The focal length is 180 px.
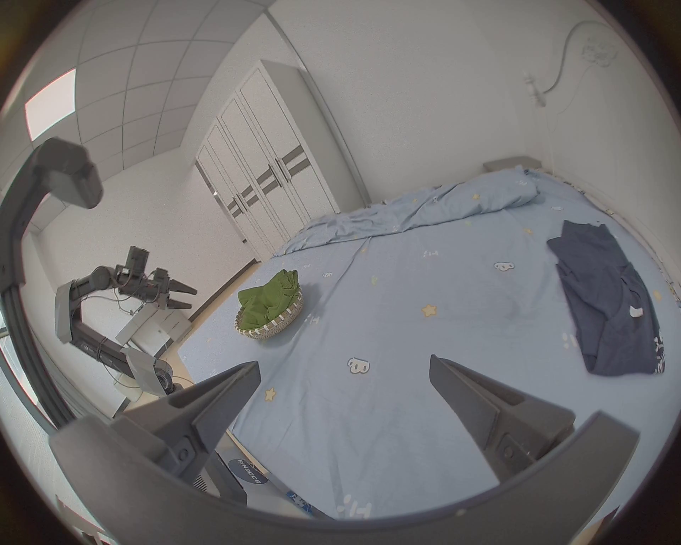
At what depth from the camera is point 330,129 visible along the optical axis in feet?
5.006

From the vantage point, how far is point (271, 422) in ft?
1.025

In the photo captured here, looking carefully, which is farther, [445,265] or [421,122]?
[421,122]

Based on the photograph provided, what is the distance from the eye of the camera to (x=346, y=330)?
0.457 metres

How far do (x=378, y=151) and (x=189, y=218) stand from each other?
3313 millimetres

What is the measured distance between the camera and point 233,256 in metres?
3.399

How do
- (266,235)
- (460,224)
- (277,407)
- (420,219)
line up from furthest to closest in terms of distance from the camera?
(266,235) > (420,219) > (460,224) > (277,407)

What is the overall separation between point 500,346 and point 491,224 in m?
0.485

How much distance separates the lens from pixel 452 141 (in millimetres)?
1162

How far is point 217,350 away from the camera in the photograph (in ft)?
2.101

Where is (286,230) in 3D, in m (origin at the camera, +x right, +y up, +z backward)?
(-0.592, 0.474, -1.972)

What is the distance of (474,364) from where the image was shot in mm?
248

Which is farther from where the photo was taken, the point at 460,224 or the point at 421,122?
the point at 421,122

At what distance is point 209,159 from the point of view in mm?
1737

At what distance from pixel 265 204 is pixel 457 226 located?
1.847 meters

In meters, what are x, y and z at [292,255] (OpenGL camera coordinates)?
(-0.316, 0.121, -1.225)

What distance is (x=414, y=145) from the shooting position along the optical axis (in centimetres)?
133.1

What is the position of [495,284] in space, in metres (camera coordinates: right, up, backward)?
(0.362, -0.024, -0.347)

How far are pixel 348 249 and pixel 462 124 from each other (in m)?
1.437

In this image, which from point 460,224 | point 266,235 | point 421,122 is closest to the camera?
point 460,224

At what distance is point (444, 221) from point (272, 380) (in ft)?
2.684

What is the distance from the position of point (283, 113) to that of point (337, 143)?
24.76 inches

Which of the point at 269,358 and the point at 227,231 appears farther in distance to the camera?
the point at 227,231
